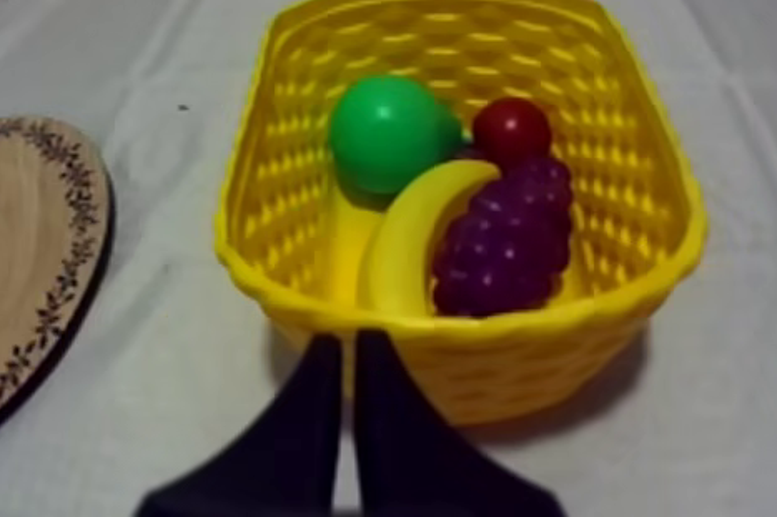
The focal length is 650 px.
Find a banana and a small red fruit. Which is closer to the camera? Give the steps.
Banana: pixel (403, 233), depth ≈ 31.2 cm
Small red fruit: pixel (513, 130), depth ≈ 34.7 cm
Depths: 31.2 < 34.7
Answer: banana
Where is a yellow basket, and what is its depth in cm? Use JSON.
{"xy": [528, 349], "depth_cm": 21.1}
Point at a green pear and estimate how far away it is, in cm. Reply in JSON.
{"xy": [386, 133], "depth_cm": 33.6}
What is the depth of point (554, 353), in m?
0.217
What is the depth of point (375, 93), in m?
0.342
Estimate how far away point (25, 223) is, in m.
0.381
